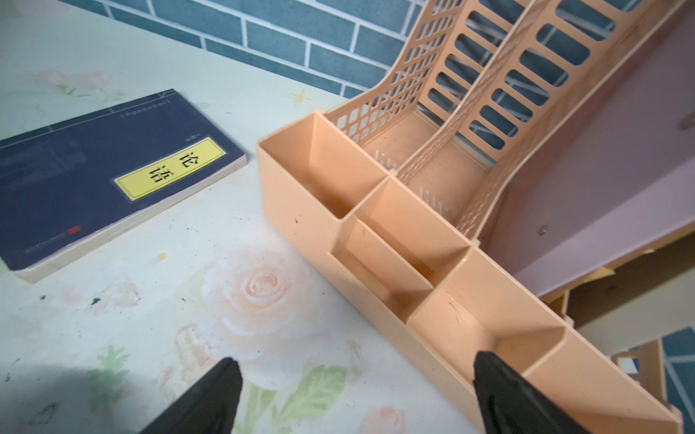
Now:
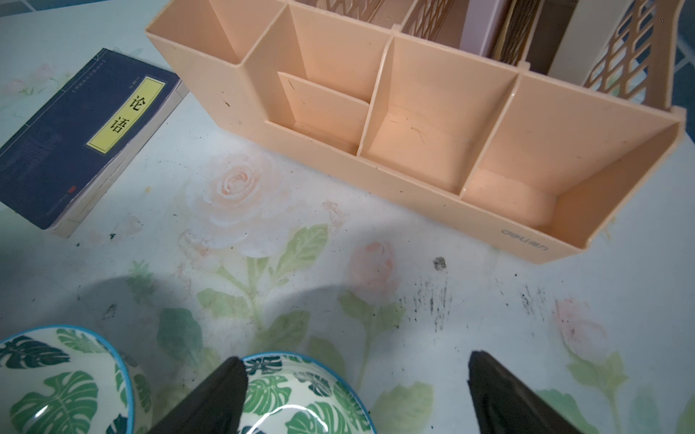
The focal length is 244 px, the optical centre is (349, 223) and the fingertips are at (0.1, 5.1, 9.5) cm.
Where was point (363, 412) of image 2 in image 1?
out of view
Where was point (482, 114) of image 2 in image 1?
[518, 329]
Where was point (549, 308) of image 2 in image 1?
out of view
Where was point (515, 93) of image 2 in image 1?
[563, 343]
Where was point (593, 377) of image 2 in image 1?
out of view
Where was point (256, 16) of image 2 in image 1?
[352, 163]
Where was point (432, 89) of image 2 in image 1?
[483, 291]
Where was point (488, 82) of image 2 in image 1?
[536, 316]
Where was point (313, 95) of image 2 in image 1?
[379, 248]
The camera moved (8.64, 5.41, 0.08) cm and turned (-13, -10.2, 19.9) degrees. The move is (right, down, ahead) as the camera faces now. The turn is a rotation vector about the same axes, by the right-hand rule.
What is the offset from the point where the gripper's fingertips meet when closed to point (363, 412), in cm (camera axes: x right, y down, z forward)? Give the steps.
Match in image 1: out of view, so can't triangulate
Estimated depth ≈ 12.0 cm
Right of the camera ≈ 0.7 cm
Down from the camera ≈ 8.6 cm
Offset = (right, down, depth) - fingertips = (0.7, 8.6, 12.0) - (0.1, 5.1, 9.5) = (0.6, 3.5, 2.5) cm
Would the fingertips close on that exact spot? no
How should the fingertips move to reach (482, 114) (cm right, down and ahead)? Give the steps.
Match in image 1: (518, 329)
Lens distortion: small
With the camera's turn undone = (518, 329) rotated by (13, 10.2, -19.9) degrees = (602, 204)
Disparity in x = 602 - 482 = 120 px
Pixels from centre = 602 - 349 = 253 px
Depth = (focal length · move right - pixels from centre · move ahead) / disparity = (244 · 8.64 - 253 · 0.08) / 120 = (2108.16 - 20.24) / 120 = 2087.92 / 120 = 17.4 cm
Right of the camera ≈ 9.5 cm
Down from the camera ≈ -7.3 cm
Offset = (right, down, depth) - fingertips = (9.5, -7.3, 17.4) - (0.1, 5.1, 9.5) = (9.4, -12.4, 7.9) cm
Would the fingertips close on that exact spot? no
